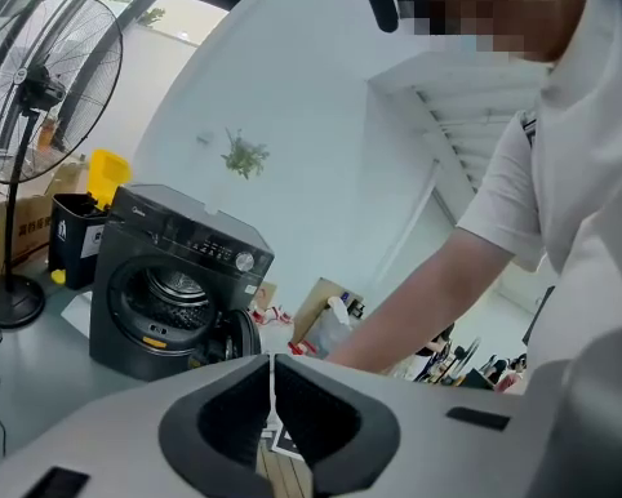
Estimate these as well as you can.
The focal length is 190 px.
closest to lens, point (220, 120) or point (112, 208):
Point (112, 208).
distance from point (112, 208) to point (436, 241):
115.8in.
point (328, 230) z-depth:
61.9in.
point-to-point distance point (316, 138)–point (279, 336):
53.7in.
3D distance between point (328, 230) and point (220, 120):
43.5in.
